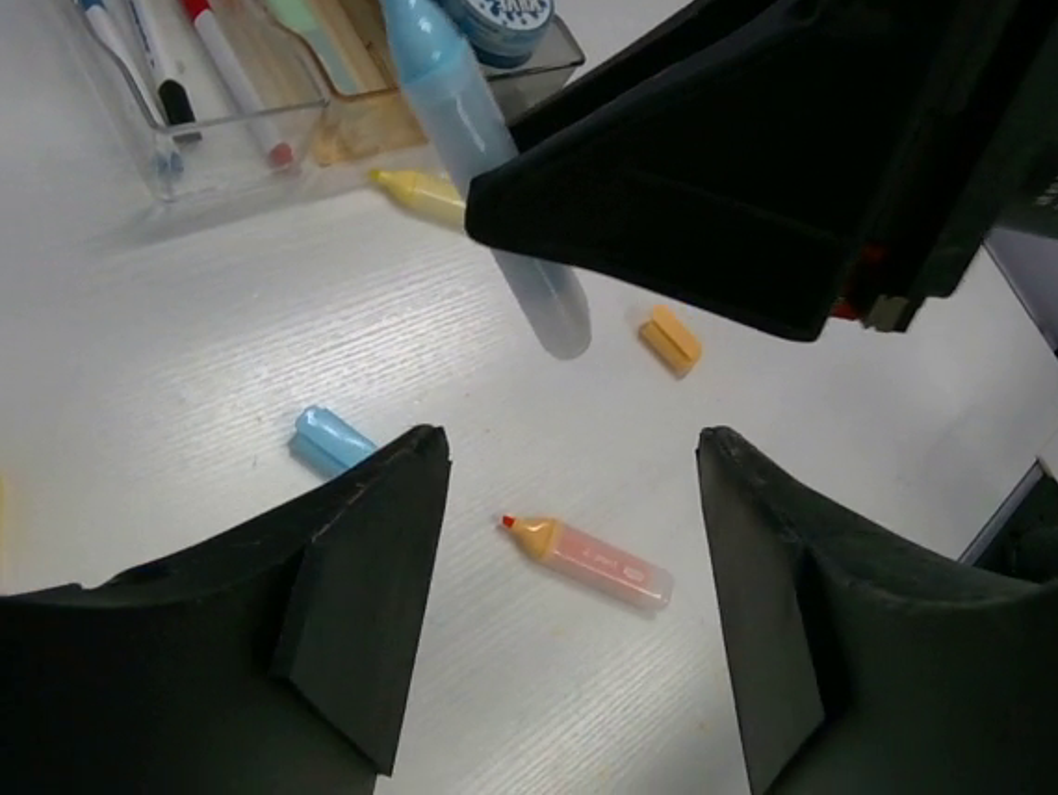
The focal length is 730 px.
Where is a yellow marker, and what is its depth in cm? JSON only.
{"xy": [665, 335], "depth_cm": 46.3}
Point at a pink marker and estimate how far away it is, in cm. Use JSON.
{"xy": [559, 545], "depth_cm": 37.6}
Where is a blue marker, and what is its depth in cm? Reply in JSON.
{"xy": [442, 84], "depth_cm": 14.3}
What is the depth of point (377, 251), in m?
0.400
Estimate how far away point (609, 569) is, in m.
0.387
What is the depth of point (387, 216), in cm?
41.0
